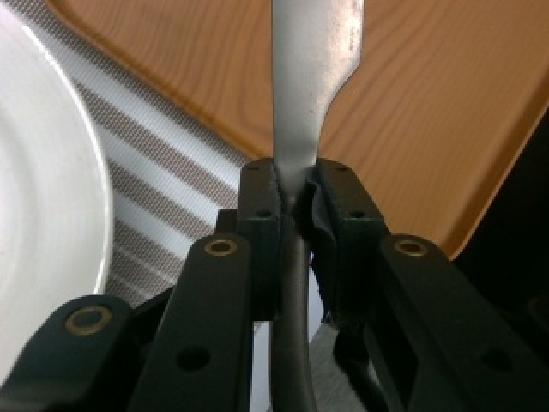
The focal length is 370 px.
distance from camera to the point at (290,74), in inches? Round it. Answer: 4 in
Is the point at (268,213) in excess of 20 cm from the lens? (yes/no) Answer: No
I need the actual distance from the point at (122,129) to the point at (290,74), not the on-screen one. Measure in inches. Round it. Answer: 5 in
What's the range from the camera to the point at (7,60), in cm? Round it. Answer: 14 cm
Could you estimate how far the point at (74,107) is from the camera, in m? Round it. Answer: 0.15 m
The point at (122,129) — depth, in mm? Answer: 184 mm
